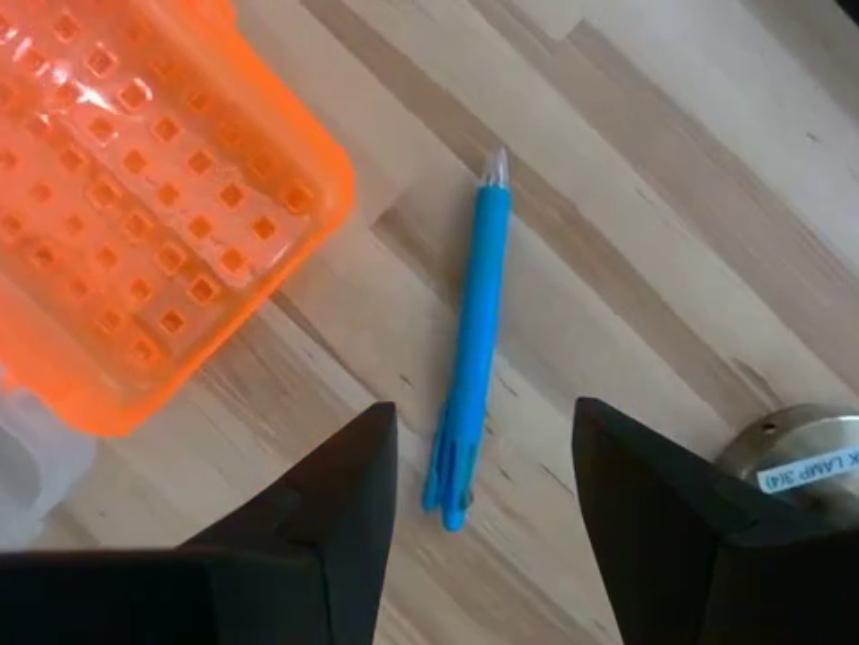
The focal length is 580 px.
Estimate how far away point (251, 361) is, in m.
0.226
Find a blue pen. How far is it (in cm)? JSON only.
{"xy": [466, 339], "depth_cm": 21.7}
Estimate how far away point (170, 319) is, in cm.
22.1
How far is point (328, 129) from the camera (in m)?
0.219
